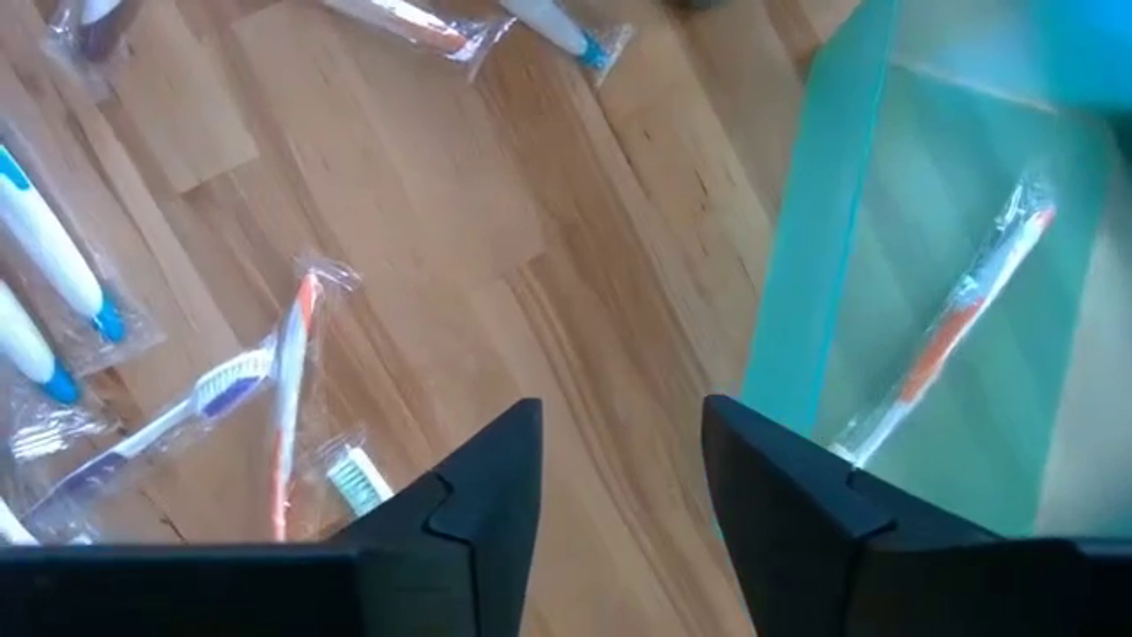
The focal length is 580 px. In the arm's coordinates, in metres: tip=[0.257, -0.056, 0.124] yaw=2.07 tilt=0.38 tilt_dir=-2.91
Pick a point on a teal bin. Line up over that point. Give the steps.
Teal bin: at (832, 266)
Going straight down, the gripper lands at: (570, 364)
Error right in the picture ≈ 0.085 m
Error up in the picture ≈ 0.037 m
Picture right, in the arm's axes = (cos(yaw), sin(yaw)) = (cos(2.07), sin(2.07)) = (-0.479, 0.878)
Picture up, in the arm's axes = (-sin(yaw), cos(yaw)) = (-0.878, -0.479)
Move = error right × picture right + error up × picture up = 0.085 × (-0.479, 0.878) + 0.037 × (-0.878, -0.479) = (-0.073, 0.057) m
Target = tip + move = (0.257, -0.056) + (-0.073, 0.057) = (0.184, 0.001) m
Length of the move = √((-0.073)² + 0.057²) = 0.093 m
Lined up already (within 0.02 m)? 0.093 ≥ 0.02, so no
